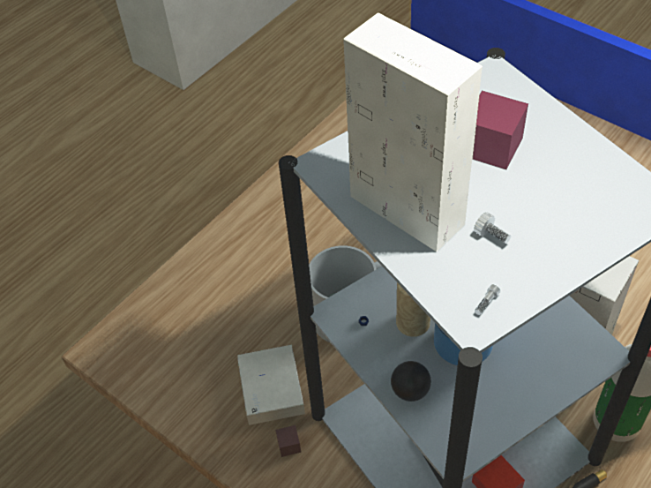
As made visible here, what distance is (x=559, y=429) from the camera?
1.12 meters

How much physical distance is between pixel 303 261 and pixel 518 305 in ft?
0.88

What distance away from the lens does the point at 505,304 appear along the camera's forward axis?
0.69 metres

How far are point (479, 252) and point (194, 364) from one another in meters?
0.60

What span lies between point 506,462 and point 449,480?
284mm

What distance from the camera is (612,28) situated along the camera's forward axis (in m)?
2.57

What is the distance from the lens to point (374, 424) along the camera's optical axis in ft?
3.74

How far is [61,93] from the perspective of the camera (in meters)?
2.52

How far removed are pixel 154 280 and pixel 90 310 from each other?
2.626 feet

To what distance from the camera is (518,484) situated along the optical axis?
1.06 meters

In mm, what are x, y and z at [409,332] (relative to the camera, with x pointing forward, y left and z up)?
(941, -88, -92)

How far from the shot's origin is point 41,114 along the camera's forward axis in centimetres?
247.3

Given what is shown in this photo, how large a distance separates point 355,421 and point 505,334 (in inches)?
19.94

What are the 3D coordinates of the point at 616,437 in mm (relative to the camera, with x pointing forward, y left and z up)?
(1108, -356, -237)

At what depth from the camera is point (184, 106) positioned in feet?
8.08

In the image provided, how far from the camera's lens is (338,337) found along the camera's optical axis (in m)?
0.95

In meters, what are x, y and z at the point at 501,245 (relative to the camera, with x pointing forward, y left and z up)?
(0.725, -0.141, -0.001)

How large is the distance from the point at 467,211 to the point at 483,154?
0.06 m
